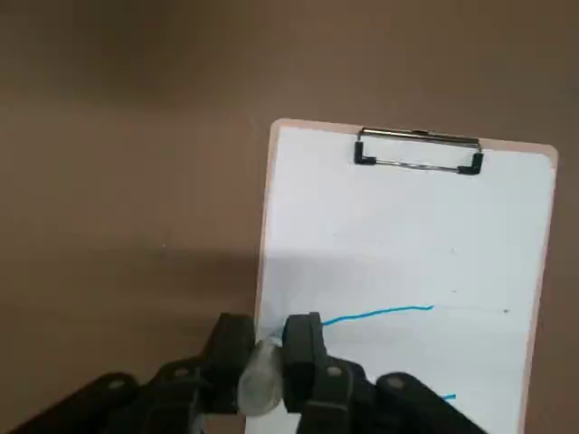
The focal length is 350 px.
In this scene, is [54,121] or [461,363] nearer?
[54,121]

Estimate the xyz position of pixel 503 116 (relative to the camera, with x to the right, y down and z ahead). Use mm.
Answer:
(163, -81, 267)

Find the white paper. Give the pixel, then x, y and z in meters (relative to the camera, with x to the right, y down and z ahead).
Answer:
(407,245), at (0.087, 0.019, 0.264)

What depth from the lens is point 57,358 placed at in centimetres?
26.0

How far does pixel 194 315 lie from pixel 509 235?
249mm

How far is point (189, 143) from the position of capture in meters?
0.26

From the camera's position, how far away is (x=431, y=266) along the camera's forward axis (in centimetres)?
26.6

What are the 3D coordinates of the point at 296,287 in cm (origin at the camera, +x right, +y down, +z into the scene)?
(0.3, 5.0, 26.3)

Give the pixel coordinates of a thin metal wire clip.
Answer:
[417, 150]

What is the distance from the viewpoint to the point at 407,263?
0.27 metres

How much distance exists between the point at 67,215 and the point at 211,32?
171mm

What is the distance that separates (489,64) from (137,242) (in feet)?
0.98

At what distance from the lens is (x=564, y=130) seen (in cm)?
27.0

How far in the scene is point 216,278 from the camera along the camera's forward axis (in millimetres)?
262

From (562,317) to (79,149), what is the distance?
0.39 metres

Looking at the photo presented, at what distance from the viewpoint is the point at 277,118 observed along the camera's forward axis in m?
0.26

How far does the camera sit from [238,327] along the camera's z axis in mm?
130
